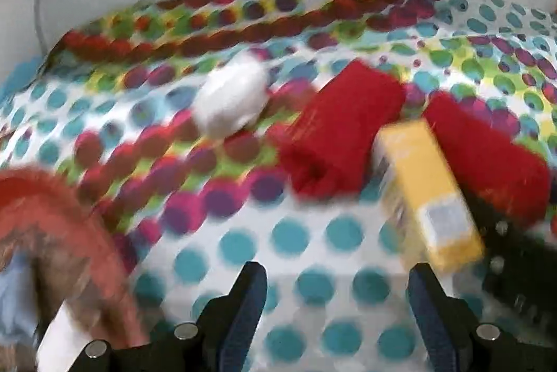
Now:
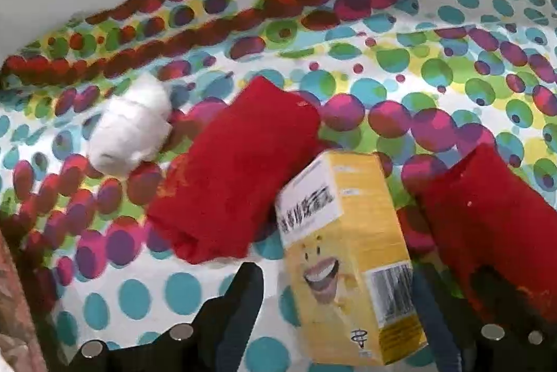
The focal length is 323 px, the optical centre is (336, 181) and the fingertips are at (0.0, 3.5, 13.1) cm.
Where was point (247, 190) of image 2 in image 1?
[360, 142]
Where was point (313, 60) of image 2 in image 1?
[382, 55]
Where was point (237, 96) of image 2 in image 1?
[339, 72]
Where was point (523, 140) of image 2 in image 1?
[538, 121]
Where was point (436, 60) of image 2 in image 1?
[471, 60]
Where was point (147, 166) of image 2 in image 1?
[244, 132]
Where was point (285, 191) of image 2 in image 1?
[379, 150]
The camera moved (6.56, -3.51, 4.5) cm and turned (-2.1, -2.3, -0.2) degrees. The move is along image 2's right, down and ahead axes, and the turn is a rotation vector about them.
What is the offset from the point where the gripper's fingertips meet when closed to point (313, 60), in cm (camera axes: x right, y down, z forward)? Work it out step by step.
In image 1: (382, 55)
Lens distortion: small
Without the rotation = (382, 55) rotated by (2.1, 2.3, 0.2) degrees = (397, 40)
Shift in x = 397 - 313 = 84 px
Pixels from centre = 397 - 336 = 61 px
Depth = (focal length * move right - pixels from centre * move ahead) / shift = (323 * 6.56 - 61 * 4.5) / 84 = (2118.88 - 274.5) / 84 = 1844.38 / 84 = 22.0 cm
Right of the camera: about -1.6 cm
Down from the camera: about -8.7 cm
Offset = (right, down, depth) - fingertips = (-1.6, -8.7, 22.0) - (0.0, 3.5, 13.1) = (-1.6, -12.2, 8.9) cm
Between the fingers? no
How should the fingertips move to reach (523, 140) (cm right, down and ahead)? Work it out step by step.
In image 1: (538, 121)
Lens distortion: too large to triangulate
Depth: about 19.7 cm
Right of the camera: about 13.1 cm
Down from the camera: about -2.9 cm
Offset = (right, down, depth) - fingertips = (13.1, -2.9, 19.7) - (0.0, 3.5, 13.1) = (13.1, -6.4, 6.6) cm
Between the fingers? no
